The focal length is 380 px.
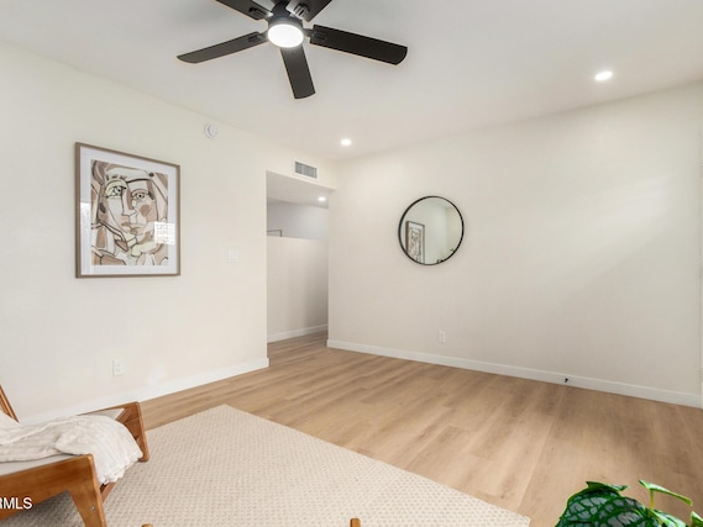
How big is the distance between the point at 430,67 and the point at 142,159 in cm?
240

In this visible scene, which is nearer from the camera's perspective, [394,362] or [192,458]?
[192,458]

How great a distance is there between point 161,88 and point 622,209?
3.98 meters

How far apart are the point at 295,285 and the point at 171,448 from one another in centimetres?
401

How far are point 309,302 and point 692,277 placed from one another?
483 cm

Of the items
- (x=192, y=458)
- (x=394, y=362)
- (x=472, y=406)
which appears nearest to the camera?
(x=192, y=458)

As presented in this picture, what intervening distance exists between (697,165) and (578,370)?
1.91m

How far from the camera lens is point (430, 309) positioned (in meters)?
4.44

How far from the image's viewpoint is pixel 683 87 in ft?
10.3

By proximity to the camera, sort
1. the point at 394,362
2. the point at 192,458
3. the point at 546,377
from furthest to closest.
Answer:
the point at 394,362 → the point at 546,377 → the point at 192,458

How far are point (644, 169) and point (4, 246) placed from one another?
4828 millimetres

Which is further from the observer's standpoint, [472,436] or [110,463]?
[472,436]

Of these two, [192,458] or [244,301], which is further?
[244,301]

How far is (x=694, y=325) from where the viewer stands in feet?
10.1

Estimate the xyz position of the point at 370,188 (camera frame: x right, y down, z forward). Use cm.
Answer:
(23, -97, 493)

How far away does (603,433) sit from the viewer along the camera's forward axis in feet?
8.48

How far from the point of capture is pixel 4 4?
2.08 meters

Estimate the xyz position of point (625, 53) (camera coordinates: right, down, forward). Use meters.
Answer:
(1.85, -1.42, 2.65)

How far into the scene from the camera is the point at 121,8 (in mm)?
2118

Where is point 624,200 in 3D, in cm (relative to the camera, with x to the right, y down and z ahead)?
(232, -54, 334)

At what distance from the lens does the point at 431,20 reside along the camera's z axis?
2272 mm

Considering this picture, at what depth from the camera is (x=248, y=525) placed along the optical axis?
1.65m

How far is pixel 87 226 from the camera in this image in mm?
2807
